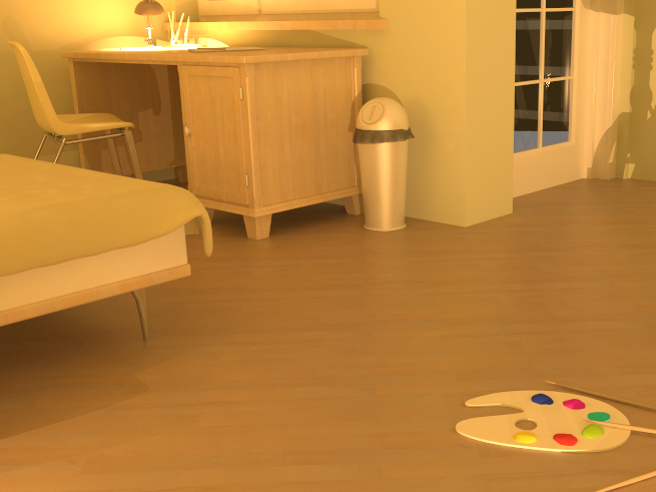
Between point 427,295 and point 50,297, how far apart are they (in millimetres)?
1147

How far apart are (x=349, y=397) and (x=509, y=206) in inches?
79.5

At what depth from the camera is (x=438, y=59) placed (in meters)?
3.61

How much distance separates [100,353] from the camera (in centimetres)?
243

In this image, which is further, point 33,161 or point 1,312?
point 33,161

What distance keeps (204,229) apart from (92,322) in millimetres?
539

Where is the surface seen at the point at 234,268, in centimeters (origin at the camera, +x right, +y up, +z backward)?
(-33, -8, -320)

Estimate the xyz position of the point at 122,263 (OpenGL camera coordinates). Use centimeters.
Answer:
(-53, -5, -236)

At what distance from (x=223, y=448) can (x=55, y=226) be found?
0.71 m

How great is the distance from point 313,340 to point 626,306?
0.95 m

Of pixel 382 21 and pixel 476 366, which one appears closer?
pixel 476 366

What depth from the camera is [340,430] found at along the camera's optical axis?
191 cm

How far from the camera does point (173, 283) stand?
3053mm

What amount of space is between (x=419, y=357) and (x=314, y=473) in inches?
25.2

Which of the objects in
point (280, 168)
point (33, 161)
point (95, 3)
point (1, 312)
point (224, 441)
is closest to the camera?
point (224, 441)

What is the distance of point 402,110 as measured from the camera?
358 centimetres

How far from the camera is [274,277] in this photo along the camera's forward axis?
121 inches

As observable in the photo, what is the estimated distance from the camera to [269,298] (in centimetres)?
284

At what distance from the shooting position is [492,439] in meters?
1.82

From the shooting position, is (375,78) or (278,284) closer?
(278,284)

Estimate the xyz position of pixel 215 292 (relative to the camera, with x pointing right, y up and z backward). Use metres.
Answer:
(-0.36, -0.15, -2.93)

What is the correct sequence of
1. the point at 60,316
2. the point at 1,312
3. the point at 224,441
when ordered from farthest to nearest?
the point at 60,316
the point at 1,312
the point at 224,441

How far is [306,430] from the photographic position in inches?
75.6
